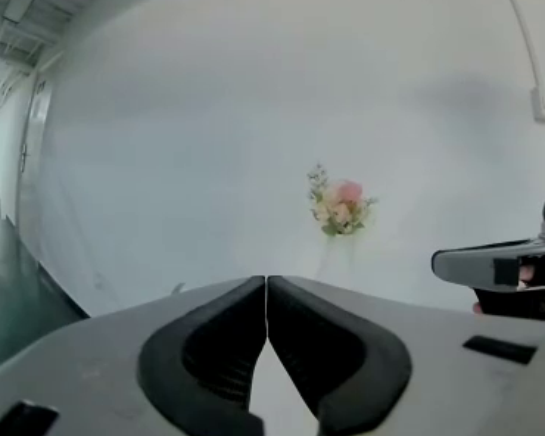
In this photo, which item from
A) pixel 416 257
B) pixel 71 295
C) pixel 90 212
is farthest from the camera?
pixel 71 295

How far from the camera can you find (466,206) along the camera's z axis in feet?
1.597

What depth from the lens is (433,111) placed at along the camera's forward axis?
0.479 m

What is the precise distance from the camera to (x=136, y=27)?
32.05 inches

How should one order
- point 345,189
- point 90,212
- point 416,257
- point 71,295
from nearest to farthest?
point 345,189 < point 416,257 < point 90,212 < point 71,295

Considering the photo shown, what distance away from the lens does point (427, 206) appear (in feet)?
1.711

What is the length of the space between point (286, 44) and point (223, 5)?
0.401m

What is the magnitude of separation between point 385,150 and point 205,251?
64.2 centimetres

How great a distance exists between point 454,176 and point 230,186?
2.121 feet

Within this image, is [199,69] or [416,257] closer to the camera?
[416,257]

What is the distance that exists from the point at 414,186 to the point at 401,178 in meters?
0.040

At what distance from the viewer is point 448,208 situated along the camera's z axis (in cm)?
50.3

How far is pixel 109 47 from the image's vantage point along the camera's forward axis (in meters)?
0.903

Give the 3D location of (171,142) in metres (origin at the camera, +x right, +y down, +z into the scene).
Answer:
(-0.392, -0.283, 0.771)

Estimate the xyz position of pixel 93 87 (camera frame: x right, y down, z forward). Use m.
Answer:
(-1.113, -0.750, 0.966)

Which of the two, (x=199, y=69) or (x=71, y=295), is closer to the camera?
(x=199, y=69)

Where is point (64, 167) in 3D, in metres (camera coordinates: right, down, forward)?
(-1.401, -0.269, 1.120)

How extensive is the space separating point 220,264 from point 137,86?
35.53 inches

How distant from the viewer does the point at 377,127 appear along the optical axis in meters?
0.536

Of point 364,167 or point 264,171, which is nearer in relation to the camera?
point 364,167

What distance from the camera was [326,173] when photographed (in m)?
0.597

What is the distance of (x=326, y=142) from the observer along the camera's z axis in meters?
0.586

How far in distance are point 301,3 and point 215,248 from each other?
2.978 ft
